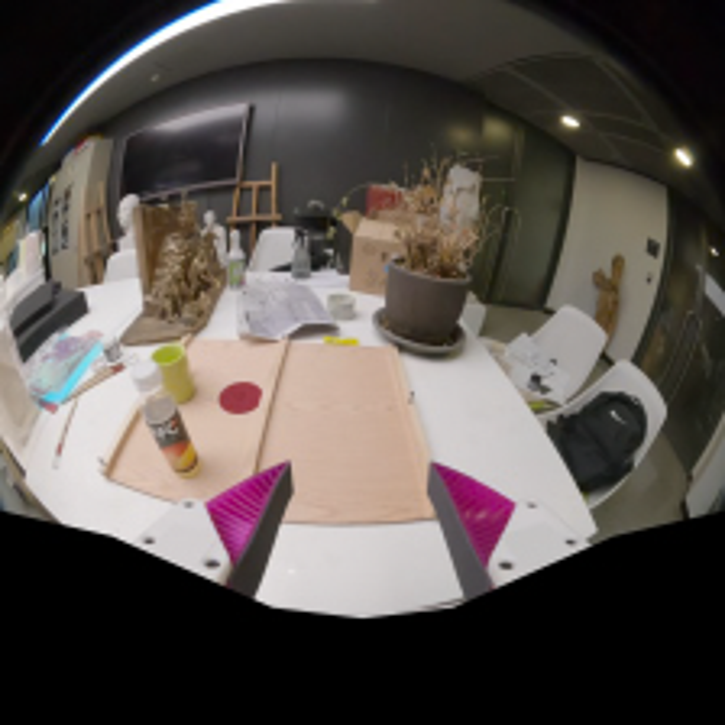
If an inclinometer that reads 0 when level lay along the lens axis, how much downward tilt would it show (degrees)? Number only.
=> 34
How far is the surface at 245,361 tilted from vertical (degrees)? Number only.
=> 90
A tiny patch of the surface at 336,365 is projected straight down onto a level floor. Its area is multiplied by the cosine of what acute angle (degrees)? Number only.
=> 0
